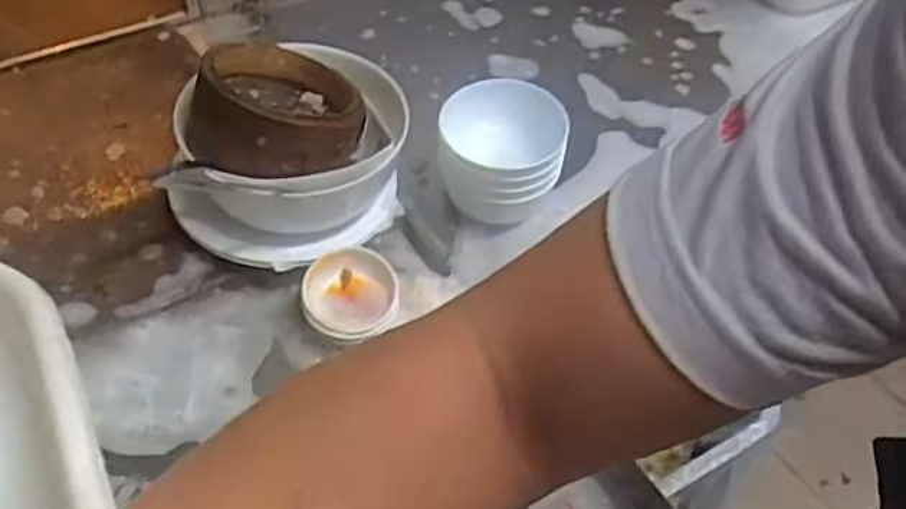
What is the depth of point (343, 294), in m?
0.642
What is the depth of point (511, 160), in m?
0.660
